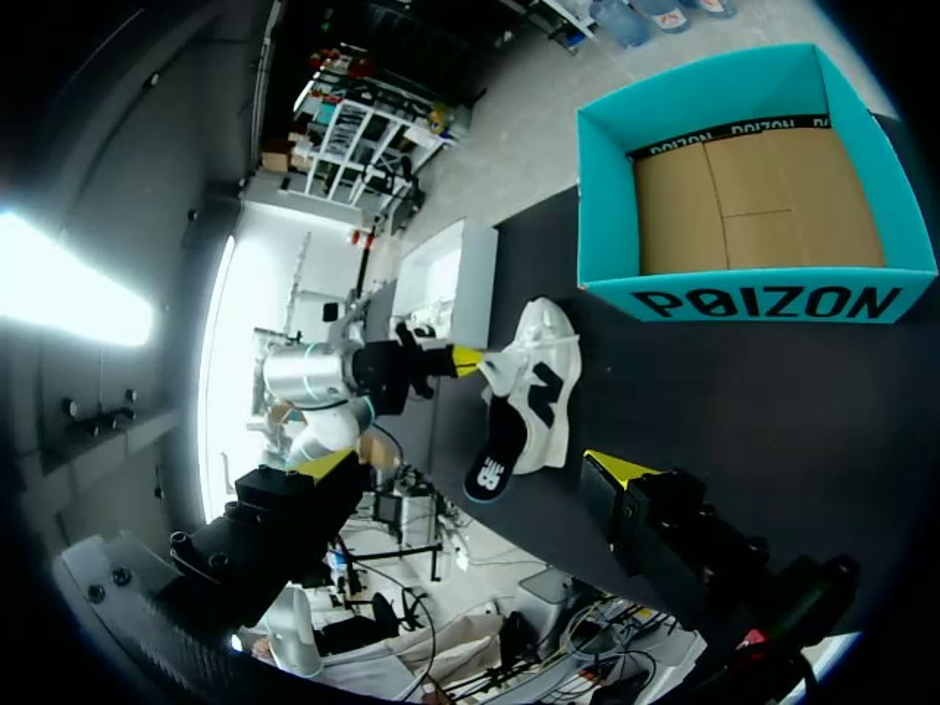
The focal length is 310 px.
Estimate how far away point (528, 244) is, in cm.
62.7
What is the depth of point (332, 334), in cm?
252.7
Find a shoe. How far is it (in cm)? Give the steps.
Pixel: (533, 375)
Edges: (516, 473), (540, 298)
Apparent size = √((540 - 516)² + (473 - 298)²) = 177 px
Real size ≈ 28.0 cm
Distance = focal length × real size / apparent size = 310 × 28.0 / 177 = 49.0 cm
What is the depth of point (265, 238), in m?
3.998
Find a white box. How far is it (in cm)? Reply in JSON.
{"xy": [445, 278], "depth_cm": 89.3}
